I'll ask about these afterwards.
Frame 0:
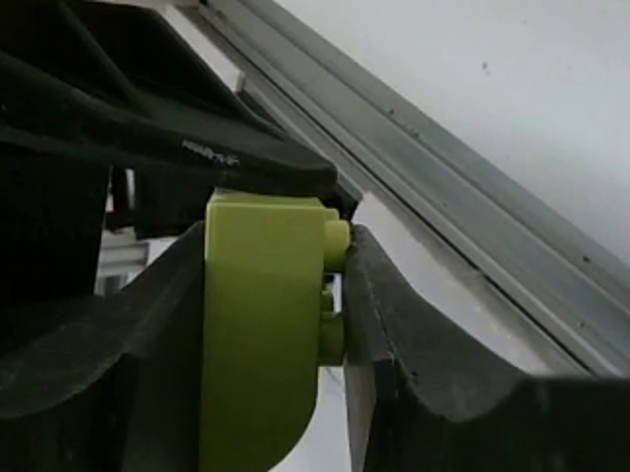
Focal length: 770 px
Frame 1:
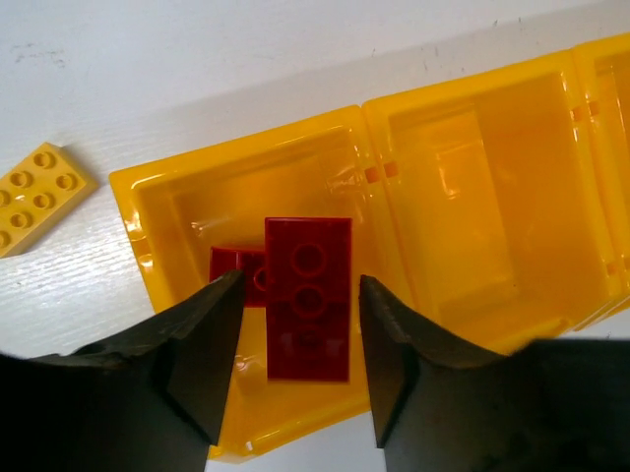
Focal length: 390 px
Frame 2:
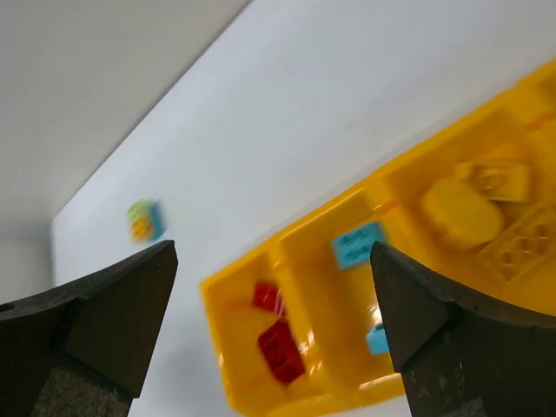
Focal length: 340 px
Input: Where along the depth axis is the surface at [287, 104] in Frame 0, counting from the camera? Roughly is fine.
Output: 61 cm
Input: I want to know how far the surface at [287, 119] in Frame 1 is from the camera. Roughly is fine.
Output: 25 cm
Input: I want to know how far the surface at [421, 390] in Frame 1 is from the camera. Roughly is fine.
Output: 6 cm
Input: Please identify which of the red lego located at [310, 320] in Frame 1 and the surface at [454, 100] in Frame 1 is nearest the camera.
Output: The red lego located at [310, 320] in Frame 1
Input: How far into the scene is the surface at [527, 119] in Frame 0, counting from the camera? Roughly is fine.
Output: 38 cm
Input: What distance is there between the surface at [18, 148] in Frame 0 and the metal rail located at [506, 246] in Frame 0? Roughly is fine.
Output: 30 cm
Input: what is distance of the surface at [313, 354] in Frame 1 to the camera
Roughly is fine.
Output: 16 cm
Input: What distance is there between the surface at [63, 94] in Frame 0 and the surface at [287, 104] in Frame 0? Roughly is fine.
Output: 48 cm
